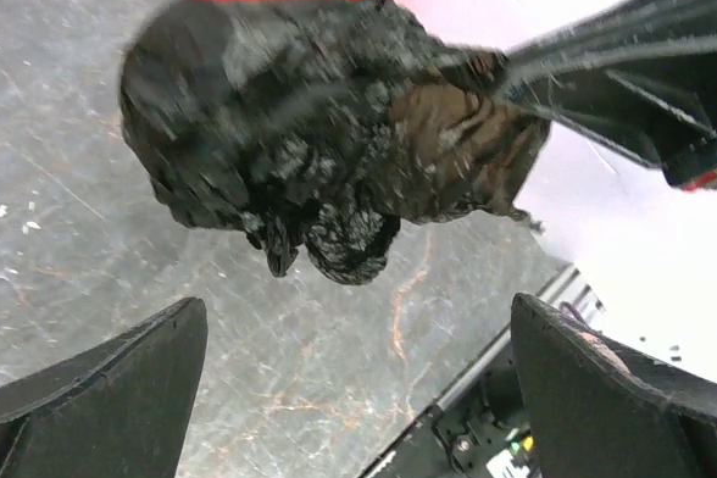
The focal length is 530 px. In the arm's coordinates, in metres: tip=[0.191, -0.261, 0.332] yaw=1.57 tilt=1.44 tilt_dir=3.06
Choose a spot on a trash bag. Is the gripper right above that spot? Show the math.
Trash bag: at (317, 128)
Going straight down, the gripper lands at: (135, 459)
Offset right in the image ≈ -0.018 m, after correcting for the viewing angle (in raw pixels, the point is right of the landing spot)
Offset up in the image ≈ 0.053 m
Image right, in the arm's axes = (cos(yaw), sin(yaw)) = (cos(1.57), sin(1.57)) = (0.001, 1.000)
Image up, in the arm's axes = (-sin(yaw), cos(yaw)) = (-1.000, 0.001)
Move = offset right * image right + offset up * image up = -0.018 * (0.001, 1.000) + 0.053 * (-1.000, 0.001) = (-0.053, -0.018) m
Goal = tip + move = (0.191, -0.261) + (-0.053, -0.018) = (0.138, -0.279) m
Distance to move = sqrt((-0.053)^2 + (-0.018)^2) = 0.056 m
Lined up (within 0.02 m)? 0.056 >= 0.02, so no
